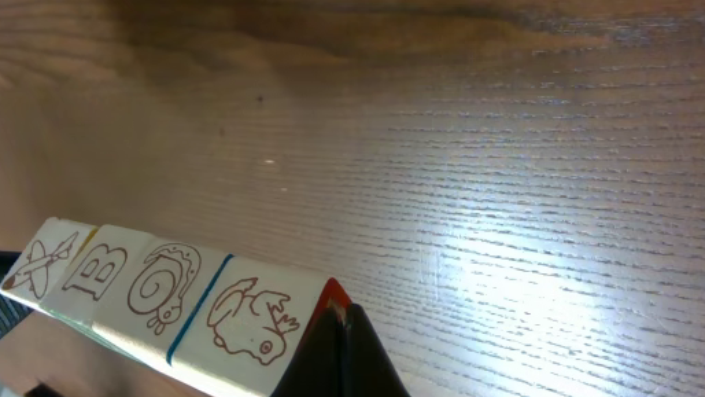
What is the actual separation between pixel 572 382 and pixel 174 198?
0.254 meters

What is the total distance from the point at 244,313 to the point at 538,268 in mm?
138

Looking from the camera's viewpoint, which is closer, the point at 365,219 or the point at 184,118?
the point at 365,219

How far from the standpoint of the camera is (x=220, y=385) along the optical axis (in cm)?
9.6

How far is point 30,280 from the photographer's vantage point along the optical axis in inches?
5.45

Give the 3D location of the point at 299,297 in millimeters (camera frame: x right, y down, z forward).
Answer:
(-12, 22, 101)

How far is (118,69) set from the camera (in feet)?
0.954

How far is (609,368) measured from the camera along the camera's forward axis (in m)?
0.193

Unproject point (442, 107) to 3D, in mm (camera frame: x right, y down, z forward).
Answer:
(38, -39, 191)

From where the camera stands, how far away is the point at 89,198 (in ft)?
1.187

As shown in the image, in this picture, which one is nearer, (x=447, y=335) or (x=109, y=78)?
(x=447, y=335)

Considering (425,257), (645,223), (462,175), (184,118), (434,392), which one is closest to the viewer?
(645,223)

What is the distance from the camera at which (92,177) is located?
34.9cm

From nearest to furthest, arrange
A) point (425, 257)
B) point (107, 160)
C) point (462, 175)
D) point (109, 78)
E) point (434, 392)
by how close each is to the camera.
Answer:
1. point (462, 175)
2. point (425, 257)
3. point (434, 392)
4. point (109, 78)
5. point (107, 160)

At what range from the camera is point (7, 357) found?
0.617 metres

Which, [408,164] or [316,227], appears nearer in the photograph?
[408,164]

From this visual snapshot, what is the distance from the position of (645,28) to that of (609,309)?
0.351 feet

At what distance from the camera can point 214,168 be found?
10.74 inches

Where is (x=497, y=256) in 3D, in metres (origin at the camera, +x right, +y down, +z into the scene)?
(0.064, 0.025, 0.201)

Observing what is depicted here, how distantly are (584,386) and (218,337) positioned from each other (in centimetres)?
17.1

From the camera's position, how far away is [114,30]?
28.0cm

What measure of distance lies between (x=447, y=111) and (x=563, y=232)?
6.7cm

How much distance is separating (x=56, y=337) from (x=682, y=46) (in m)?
0.601
